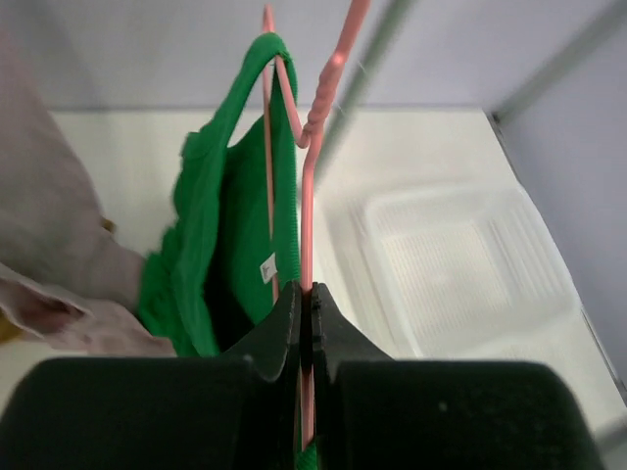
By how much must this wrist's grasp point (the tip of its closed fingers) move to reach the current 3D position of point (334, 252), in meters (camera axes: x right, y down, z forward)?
(0.035, 0.004, 0.494)

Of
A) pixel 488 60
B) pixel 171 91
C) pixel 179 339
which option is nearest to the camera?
pixel 179 339

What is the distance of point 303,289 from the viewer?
0.129 m

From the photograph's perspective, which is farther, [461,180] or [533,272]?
[461,180]

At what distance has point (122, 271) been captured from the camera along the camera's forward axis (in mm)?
475

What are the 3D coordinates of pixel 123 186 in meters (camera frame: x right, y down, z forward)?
(-0.287, -0.078, 0.570)

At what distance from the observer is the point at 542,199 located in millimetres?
896

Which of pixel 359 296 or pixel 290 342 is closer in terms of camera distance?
pixel 290 342

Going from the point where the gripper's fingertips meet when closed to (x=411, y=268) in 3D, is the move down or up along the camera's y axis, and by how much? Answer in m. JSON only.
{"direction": "down", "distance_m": 0.034}

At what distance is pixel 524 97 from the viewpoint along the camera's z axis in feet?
2.925

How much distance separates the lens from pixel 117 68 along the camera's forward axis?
1.767 feet

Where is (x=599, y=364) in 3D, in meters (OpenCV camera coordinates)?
(0.552, 0.245, 0.733)

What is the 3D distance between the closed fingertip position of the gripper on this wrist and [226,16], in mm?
494

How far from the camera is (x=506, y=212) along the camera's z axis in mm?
716

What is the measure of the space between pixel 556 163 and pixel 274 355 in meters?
0.973

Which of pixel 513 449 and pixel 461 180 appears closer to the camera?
pixel 513 449

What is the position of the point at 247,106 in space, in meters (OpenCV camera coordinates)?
(-0.122, -0.240, 0.690)

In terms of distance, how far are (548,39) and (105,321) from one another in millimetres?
912

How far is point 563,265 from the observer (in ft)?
2.109

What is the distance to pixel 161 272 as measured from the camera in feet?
1.627

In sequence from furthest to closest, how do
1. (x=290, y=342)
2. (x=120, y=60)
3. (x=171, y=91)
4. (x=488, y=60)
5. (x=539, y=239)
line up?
(x=488, y=60) → (x=539, y=239) → (x=171, y=91) → (x=120, y=60) → (x=290, y=342)

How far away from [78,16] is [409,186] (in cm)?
58.1

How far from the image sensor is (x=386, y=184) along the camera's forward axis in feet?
2.407

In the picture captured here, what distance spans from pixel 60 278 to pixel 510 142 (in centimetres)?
98.4

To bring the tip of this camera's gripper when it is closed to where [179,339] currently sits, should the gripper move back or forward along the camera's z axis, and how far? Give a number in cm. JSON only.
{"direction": "forward", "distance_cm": 32.0}

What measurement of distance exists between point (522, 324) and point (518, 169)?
41.8cm

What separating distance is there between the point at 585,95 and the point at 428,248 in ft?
1.560
